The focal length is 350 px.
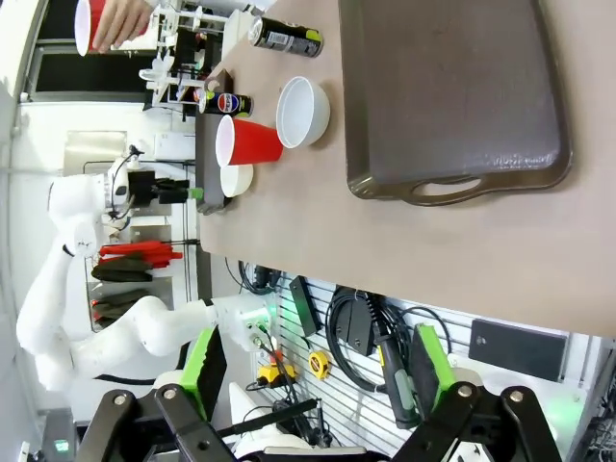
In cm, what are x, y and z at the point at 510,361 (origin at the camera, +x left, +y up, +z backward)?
(-27.8, -17.3, -41.6)

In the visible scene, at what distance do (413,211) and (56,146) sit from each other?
4864 millimetres

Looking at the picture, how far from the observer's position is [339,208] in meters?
0.518

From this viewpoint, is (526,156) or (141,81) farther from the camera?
(141,81)

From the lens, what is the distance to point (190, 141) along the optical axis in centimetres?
449.7

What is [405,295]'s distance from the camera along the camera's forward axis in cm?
41.5

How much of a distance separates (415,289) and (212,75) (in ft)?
3.161

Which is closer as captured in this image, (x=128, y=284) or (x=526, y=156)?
(x=526, y=156)

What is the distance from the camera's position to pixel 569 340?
350mm

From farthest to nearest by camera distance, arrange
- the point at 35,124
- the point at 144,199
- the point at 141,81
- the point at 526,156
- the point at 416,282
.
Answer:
the point at 141,81 → the point at 35,124 → the point at 144,199 → the point at 416,282 → the point at 526,156

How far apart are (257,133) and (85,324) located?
14.516 ft

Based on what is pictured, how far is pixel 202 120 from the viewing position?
1.085 m

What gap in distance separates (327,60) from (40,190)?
15.120 ft

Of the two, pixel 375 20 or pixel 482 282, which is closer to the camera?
pixel 482 282

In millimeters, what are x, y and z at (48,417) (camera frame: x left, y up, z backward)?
(3467, -2348, -3199)

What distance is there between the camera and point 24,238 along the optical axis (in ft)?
11.087

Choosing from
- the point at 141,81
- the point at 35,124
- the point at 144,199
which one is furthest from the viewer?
the point at 141,81

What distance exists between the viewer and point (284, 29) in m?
0.481

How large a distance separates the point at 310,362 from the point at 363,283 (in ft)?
1.485

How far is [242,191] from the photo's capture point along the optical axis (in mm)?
764

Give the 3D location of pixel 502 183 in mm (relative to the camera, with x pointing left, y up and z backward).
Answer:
(-171, 50, -281)

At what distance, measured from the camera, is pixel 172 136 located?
438.5 centimetres

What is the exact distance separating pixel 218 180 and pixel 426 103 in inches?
26.83
